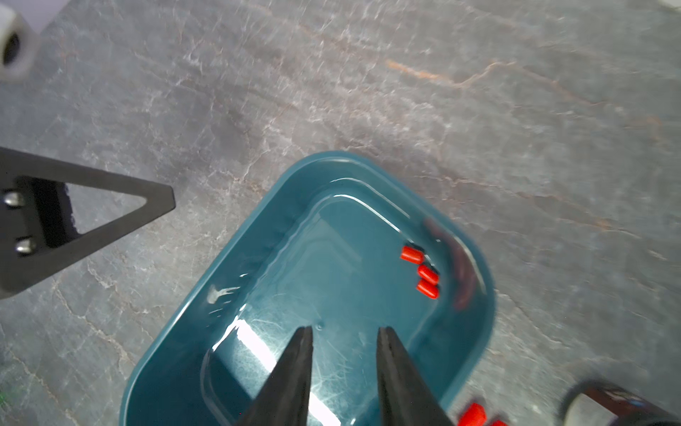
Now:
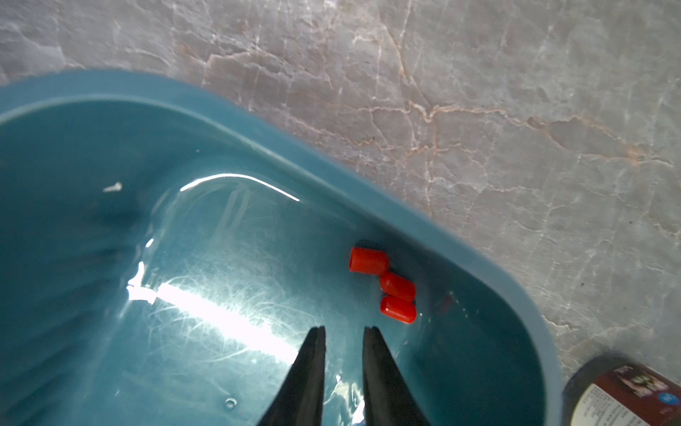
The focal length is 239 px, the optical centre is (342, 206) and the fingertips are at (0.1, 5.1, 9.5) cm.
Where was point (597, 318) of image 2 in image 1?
[587, 344]
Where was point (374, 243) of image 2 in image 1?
[417, 245]
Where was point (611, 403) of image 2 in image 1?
[592, 404]
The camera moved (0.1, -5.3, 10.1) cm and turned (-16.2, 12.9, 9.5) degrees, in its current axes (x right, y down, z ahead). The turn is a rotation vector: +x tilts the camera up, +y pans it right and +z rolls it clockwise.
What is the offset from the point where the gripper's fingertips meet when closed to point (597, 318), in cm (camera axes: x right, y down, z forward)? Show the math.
In image 1: (587, 344)
Lens distortion: small
With the camera's turn undone = (587, 344) rotated by (16.2, -12.9, -9.5) degrees = (492, 223)
Parallax in x = 492 - 597 = -105 px
Pixels from centre = 492 - 342 = 150 px
Depth = (focal length * move right - pixels from centre * move ahead) / parallax = (239 * 0.1 - 150 * 10.1) / (-105) = (23.9 - 1515) / (-105) = -1491.1 / (-105) = 14.2 cm
Right of the camera ≈ 15.2 cm
Down from the camera ≈ 6.3 cm
From the fingertips = (right, down, depth) - fingertips = (15.2, 6.3, 14.2) - (0.1, 5.1, 9.5) = (15.1, 1.2, 4.7) cm
Would closing now pinch that exact spot? no
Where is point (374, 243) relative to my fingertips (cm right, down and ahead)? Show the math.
In image 1: (417, 245)
Lens distortion: small
With the camera's turn undone = (417, 245) rotated by (16.2, -12.9, -9.5) degrees = (360, 169)
Parallax in y = 169 - 243 = -74 px
Pixels from centre = 169 - 206 = -37 px
Depth = (focal length * move down - pixels from centre * move ahead) / parallax = (239 * (-5.3) - (-37) * 10.1) / (-74) = (-1266.7 - (-373.7)) / (-74) = -893 / (-74) = 12.1 cm
Right of the camera ≈ 1.6 cm
Down from the camera ≈ 1.7 cm
From the fingertips = (right, down, depth) - fingertips = (1.6, 1.7, 12.1) - (0.1, 5.1, 9.5) = (1.5, -3.4, 2.6) cm
Would closing now pinch that exact spot? no
